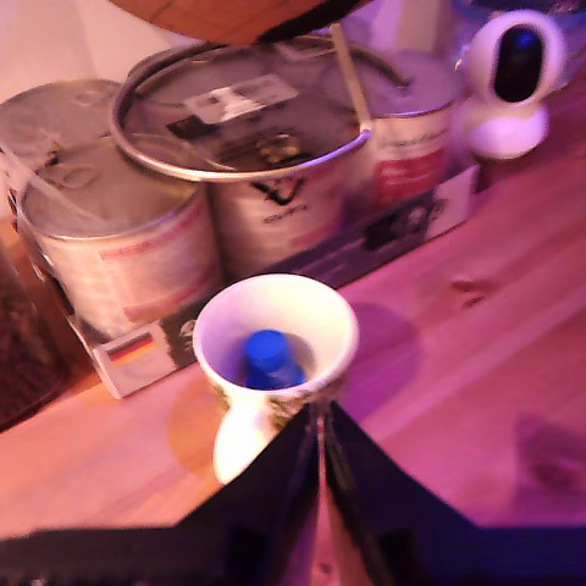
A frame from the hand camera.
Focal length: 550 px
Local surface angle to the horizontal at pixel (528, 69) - 80°
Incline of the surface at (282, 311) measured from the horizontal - 77°
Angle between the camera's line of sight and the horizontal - 46°
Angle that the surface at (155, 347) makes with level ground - 89°
